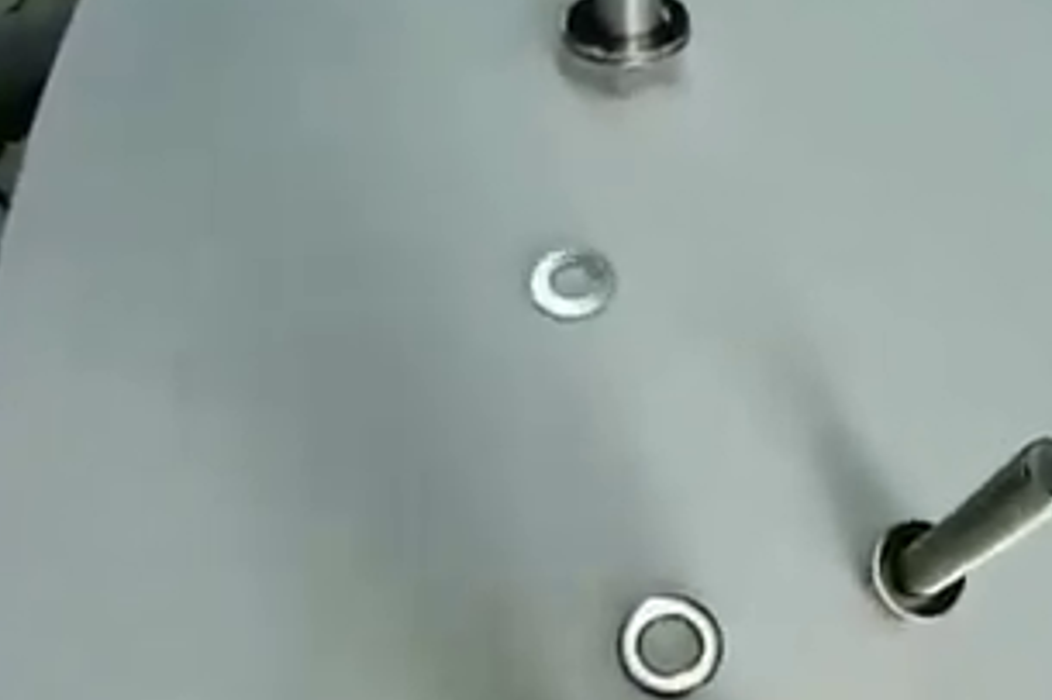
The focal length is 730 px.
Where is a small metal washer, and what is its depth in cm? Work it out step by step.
Position in the image: (667, 608)
Edges: (619, 644), (722, 644)
Size in the image = 722 - 619 = 103 px
Physical size: about 1.9 cm
Distance = focal length * physical size / size in the image = 730 * 1.9 / 103 = 13.5 cm
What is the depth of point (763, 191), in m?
0.175
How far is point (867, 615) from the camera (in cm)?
13.5
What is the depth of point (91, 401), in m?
0.159
